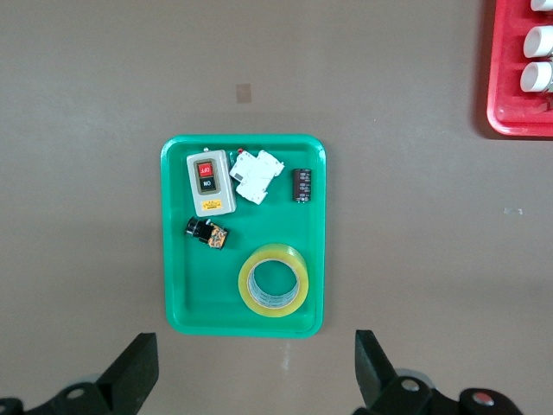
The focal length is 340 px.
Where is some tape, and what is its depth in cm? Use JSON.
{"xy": [273, 279], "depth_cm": 57.5}
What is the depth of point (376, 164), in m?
0.54
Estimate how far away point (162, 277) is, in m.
0.59
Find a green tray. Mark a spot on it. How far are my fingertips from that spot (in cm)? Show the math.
Where the fingertips would meet: pixel (258, 337), depth ~ 16.4 cm
Green tray: pixel (186, 294), depth ~ 58.7 cm
Ahead = object depth - fingertip depth = 58.7 - 16.4 = 42.3 cm
Right of the fingertips ~ -15.3 cm
Down from the fingertips ~ 8.4 cm
Straight-line distance = sqrt(ahead**2 + right**2 + down**2) = sqrt(42.3**2 + (-15.3)**2 + 8.4**2) = 45.8 cm
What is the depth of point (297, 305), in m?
0.53
